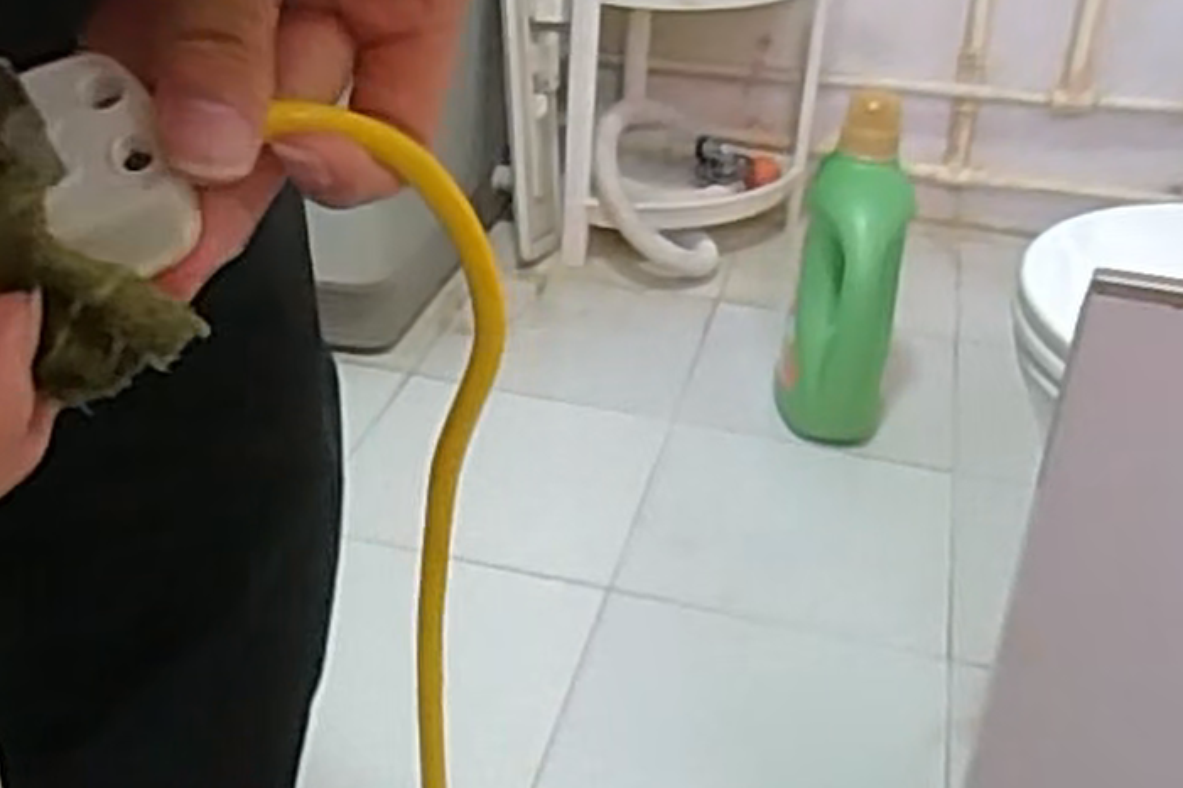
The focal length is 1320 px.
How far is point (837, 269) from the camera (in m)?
1.317
